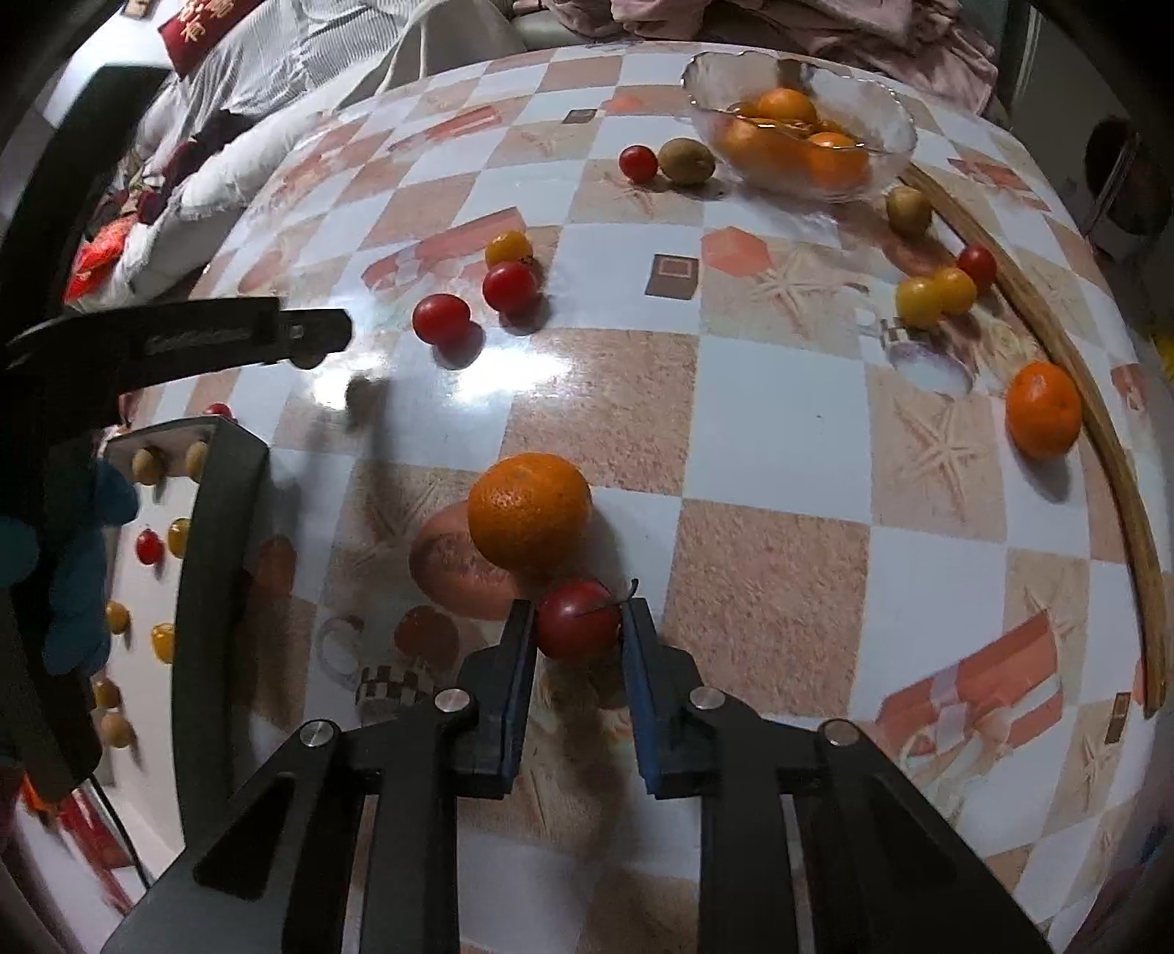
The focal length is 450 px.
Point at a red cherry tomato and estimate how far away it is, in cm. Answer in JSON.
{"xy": [577, 618], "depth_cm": 11.4}
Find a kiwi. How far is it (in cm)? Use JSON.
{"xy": [686, 160], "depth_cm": 16.4}
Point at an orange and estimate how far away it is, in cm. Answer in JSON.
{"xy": [529, 511], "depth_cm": 11.9}
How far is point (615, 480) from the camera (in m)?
0.148
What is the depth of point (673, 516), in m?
0.141
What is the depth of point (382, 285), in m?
0.202
